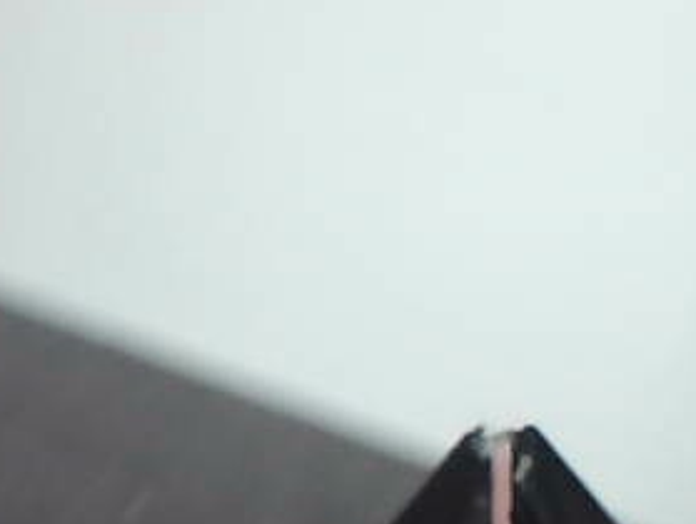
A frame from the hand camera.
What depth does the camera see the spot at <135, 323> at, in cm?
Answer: 77.0 centimeters.
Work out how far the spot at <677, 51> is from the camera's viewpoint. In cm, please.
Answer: 73.3 centimeters.
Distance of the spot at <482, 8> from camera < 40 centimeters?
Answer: No.
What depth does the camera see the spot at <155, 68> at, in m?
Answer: 0.730 meters.
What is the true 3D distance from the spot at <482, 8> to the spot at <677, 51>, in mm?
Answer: 135 millimeters.
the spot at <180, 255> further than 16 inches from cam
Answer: Yes.
